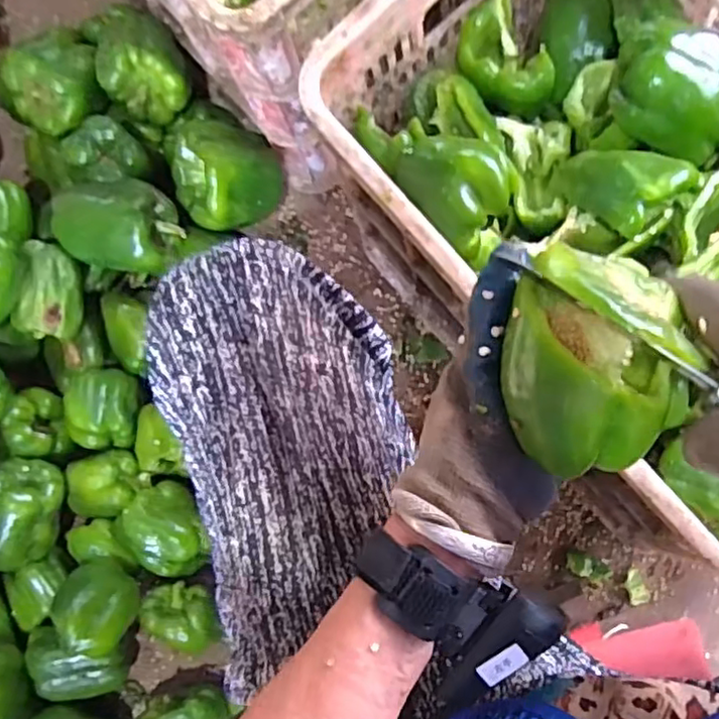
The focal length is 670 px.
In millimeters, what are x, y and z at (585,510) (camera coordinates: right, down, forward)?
(258, 176, 715)

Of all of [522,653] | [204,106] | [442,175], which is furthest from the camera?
[204,106]

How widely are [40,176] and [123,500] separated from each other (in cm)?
38.9

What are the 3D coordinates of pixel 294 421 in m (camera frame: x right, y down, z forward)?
(-0.034, 0.039, 0.378)

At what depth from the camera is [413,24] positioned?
2.021 ft

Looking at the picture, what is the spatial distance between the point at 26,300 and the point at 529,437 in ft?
2.078

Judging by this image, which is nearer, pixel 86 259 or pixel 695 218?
pixel 695 218

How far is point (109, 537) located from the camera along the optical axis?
751 mm

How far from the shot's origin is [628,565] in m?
0.695

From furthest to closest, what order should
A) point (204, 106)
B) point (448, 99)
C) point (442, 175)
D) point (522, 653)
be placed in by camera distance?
point (204, 106), point (448, 99), point (442, 175), point (522, 653)

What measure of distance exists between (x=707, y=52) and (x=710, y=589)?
51.8cm

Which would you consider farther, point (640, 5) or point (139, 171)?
point (139, 171)

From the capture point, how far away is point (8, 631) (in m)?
0.751

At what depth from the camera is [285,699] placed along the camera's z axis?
29.3 cm

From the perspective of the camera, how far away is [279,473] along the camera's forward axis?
0.373 m

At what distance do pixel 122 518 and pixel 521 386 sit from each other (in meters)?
0.558

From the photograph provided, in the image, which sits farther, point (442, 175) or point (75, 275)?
point (75, 275)

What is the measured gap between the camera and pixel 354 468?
0.397m

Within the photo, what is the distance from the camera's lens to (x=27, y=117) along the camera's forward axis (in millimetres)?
822

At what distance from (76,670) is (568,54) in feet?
2.551

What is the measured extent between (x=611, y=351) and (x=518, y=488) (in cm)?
7.4

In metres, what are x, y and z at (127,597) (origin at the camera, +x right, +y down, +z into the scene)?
(-0.244, 0.261, 0.701)

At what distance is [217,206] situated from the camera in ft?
2.538
